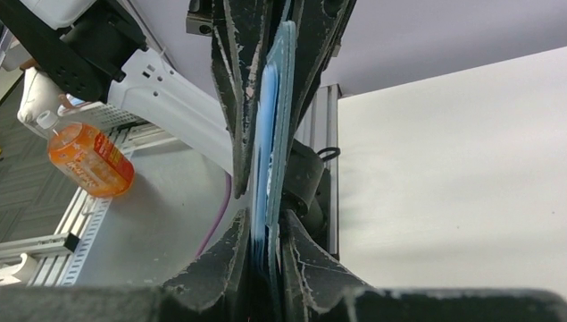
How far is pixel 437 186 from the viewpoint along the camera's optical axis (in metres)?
0.527

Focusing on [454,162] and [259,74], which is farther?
[454,162]

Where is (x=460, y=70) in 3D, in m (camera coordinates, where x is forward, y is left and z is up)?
(0.701, -0.315, 0.161)

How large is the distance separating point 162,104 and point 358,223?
0.302 meters

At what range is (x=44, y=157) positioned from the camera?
276.8 cm

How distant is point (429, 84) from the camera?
0.660 metres

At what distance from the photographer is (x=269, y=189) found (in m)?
0.110

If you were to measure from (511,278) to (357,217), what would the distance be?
19.3 centimetres

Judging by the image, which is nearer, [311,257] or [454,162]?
[311,257]

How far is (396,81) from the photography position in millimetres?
736

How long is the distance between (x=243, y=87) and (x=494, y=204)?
44.0 centimetres

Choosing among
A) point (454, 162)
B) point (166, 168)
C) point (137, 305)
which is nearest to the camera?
point (137, 305)

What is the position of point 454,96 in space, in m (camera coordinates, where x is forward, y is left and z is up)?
(0.622, -0.271, 0.102)

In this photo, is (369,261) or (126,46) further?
(369,261)

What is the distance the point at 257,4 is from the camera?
0.460ft

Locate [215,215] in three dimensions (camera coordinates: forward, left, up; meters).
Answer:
(0.639, 0.114, -0.090)

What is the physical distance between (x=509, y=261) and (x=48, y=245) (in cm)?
75.4

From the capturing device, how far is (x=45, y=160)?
273.3 centimetres

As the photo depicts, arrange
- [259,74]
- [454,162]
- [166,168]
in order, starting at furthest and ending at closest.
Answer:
[166,168], [454,162], [259,74]

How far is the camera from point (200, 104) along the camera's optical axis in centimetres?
42.0

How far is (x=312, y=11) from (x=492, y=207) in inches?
17.05

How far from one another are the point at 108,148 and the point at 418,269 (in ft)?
1.889

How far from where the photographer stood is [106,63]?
374 millimetres
